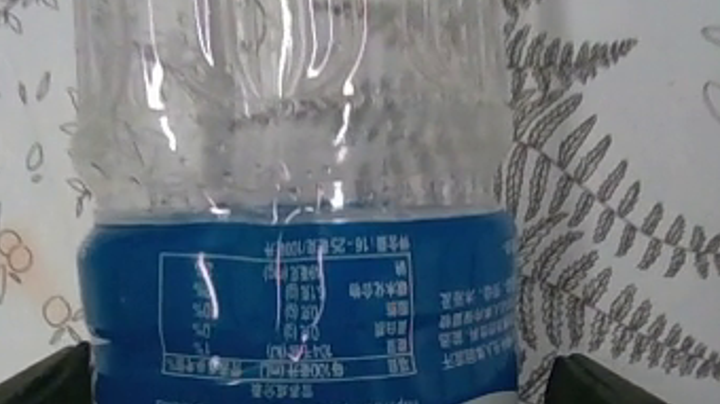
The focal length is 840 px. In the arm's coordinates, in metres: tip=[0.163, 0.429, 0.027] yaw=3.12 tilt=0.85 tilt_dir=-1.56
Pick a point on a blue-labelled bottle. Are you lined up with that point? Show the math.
Blue-labelled bottle: at (297, 398)
Spot straight below the gripper: (322, 372)
Gap right in the image ≈ -0.001 m
Gap up in the image ≈ 0.004 m
Image right, in the arm's axes = (cos(yaw), sin(yaw)) = (cos(3.12), sin(3.12)) = (-1.000, 0.022)
Image up, in the arm's axes = (-sin(yaw), cos(yaw)) = (-0.022, -1.000)
Move = gap right × image right + gap up × image up = -0.001 × (-1.000, 0.022) + 0.004 × (-0.022, -1.000) = (0.001, -0.004) m
Goal = tip + move = (0.163, 0.429) + (0.001, -0.004) = (0.164, 0.425) m
Distance to move = √(0.001² + (-0.004)²) = 0.004 m
Lined up (within 0.02 m)? 0.004 < 0.02, so yes
